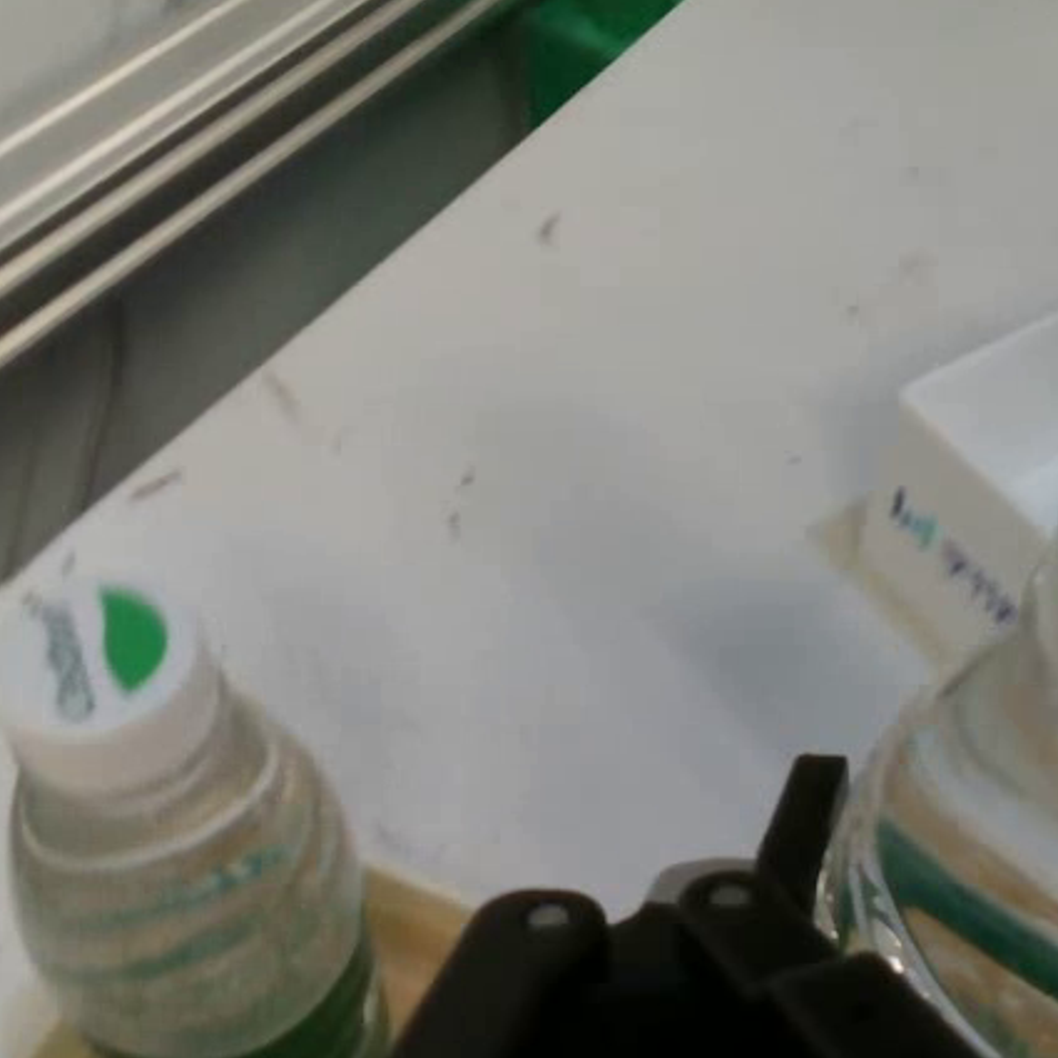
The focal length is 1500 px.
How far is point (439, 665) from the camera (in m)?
0.47
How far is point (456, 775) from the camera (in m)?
0.44
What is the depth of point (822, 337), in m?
0.58
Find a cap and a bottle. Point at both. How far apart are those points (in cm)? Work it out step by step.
Cap: pixel (100, 670), depth: about 23.8 cm
Bottle: pixel (187, 877), depth: about 25.9 cm
Offset in the image plane: about 3.7 cm
Depth offset = 25.9 - 23.8 = 2.1 cm
Distance = sqrt(offset in the image plane^2 + depth offset^2) = sqrt(3.7^2 + 2.1^2) = 4.3 cm
